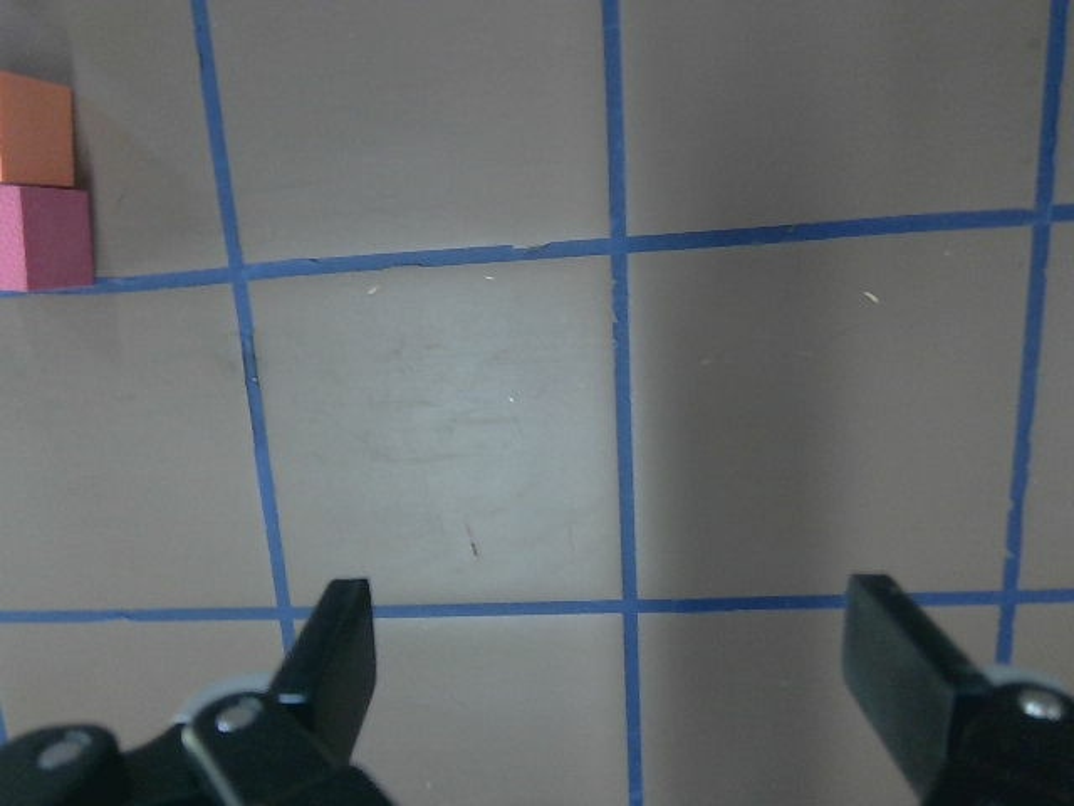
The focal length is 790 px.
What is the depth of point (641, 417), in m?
0.49
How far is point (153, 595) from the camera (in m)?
0.56
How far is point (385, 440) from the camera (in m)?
0.51
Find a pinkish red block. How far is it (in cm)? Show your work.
Position in the image: (46, 242)
Edge pixels: (46, 188), (46, 287)
Span in pixels = 287 - 188 = 99 px
Actual span ≈ 5.8 cm
Distance from the camera = focal length · actual span / span in pixels = 790 · 5.8 / 99 = 46.3 cm
